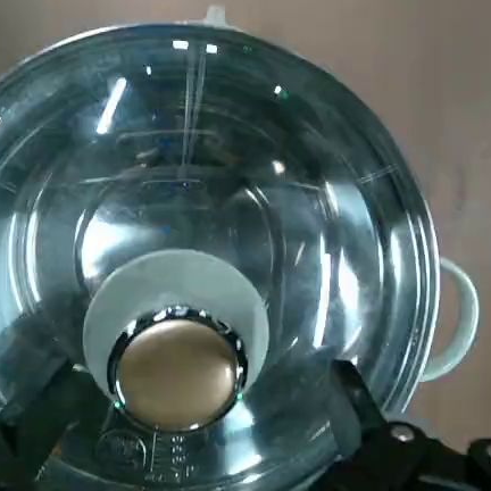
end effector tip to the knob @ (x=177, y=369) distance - 29 mm
